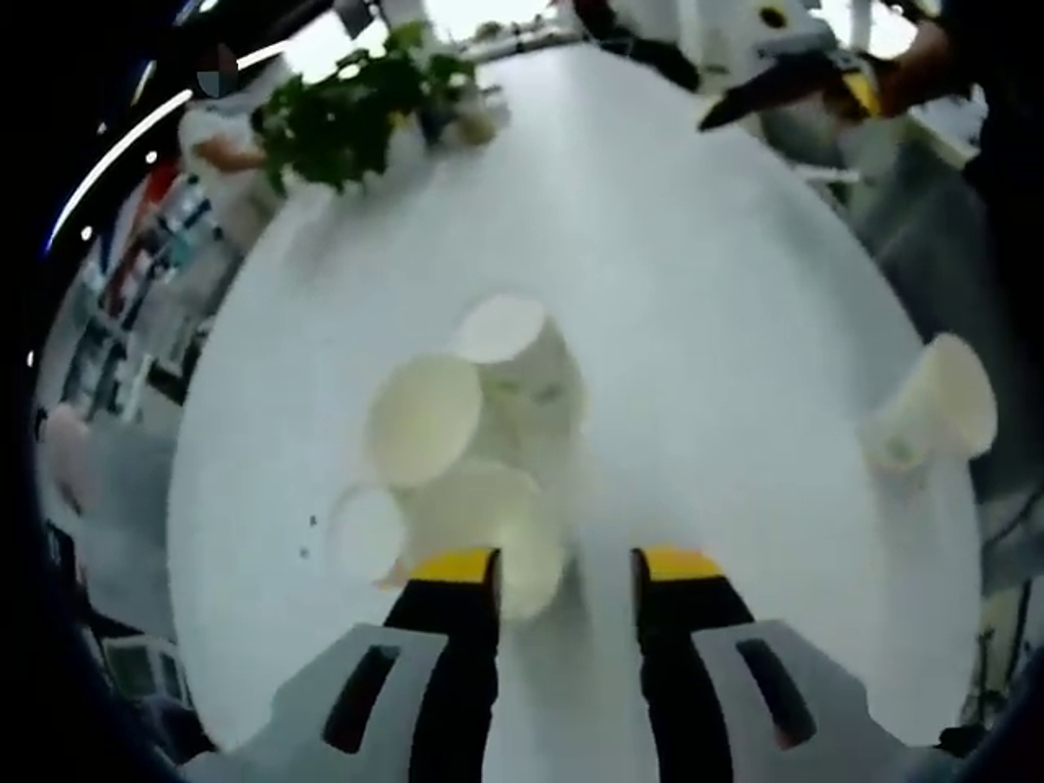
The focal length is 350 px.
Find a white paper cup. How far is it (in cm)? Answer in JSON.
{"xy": [509, 335], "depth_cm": 17.0}
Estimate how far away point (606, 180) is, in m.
0.344
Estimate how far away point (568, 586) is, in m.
0.190
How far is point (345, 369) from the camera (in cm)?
30.5
